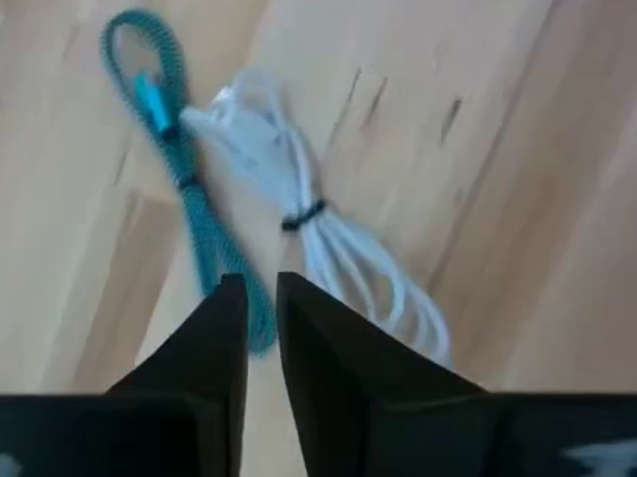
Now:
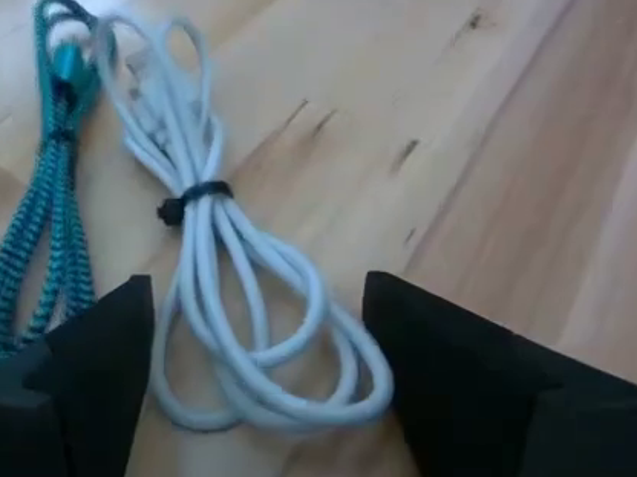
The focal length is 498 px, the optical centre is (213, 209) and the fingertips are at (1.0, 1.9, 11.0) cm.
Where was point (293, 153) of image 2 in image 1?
[361, 131]
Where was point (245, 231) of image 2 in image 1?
[345, 236]
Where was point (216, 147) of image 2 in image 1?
[303, 168]
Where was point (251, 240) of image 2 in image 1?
[351, 243]
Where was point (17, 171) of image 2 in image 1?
[164, 198]
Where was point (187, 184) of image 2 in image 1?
[294, 211]
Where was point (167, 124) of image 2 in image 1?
[260, 166]
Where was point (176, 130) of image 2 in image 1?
[270, 172]
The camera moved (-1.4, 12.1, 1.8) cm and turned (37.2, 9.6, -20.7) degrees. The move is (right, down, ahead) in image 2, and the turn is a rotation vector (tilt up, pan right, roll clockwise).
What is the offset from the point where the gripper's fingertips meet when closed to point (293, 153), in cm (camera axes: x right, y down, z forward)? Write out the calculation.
Same point in image 1: (361, 131)
Lens distortion: small
With the camera's turn undone = (361, 131) rotated by (-37.2, -9.6, 20.7) degrees = (243, 519)
Shift in y = 519 - 153 = 366 px
Pixels from centre = 519 - 209 = 310 px
Depth = (focal length * move down - pixels from centre * move ahead) / shift = (498 * 12.1 - 310 * 1.8) / 366 = (6025.8 - 558) / 366 = 5467.8 / 366 = 14.9 cm
Right of the camera = (x - centre x) * depth / focal length = (293 - 213) * 14.9 / 498 = 2.4 cm
Down from the camera = (y - centre y) * depth / focal length = (153 - 209) * 14.9 / 498 = -1.7 cm
Offset = (right, down, depth) - fingertips = (2.4, -1.7, 14.9) - (1.0, 1.9, 11.0) = (1.4, -3.6, 3.9) cm
Would the fingertips close on that exact spot? no
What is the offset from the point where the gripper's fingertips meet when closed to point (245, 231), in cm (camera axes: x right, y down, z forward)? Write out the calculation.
Same point in image 1: (345, 236)
Lens distortion: small
With the camera's turn undone = (345, 236) rotated by (-37.2, -9.6, 20.7) degrees = (191, 666)
Shift in y = 666 - 231 = 435 px
Pixels from centre = 666 - 209 = 457 px
Depth = (focal length * move down - pixels from centre * move ahead) / shift = (498 * 12.1 - 457 * 1.8) / 435 = (6025.8 - 822.6) / 435 = 5203.2 / 435 = 12.0 cm
Right of the camera = (x - centre x) * depth / focal length = (245 - 213) * 12.0 / 498 = 0.8 cm
Down from the camera = (y - centre y) * depth / focal length = (231 - 209) * 12.0 / 498 = 0.5 cm
Offset = (right, down, depth) - fingertips = (0.8, 0.5, 12.0) - (1.0, 1.9, 11.0) = (-0.2, -1.4, 1.0) cm
Would the fingertips close on that exact spot? maybe
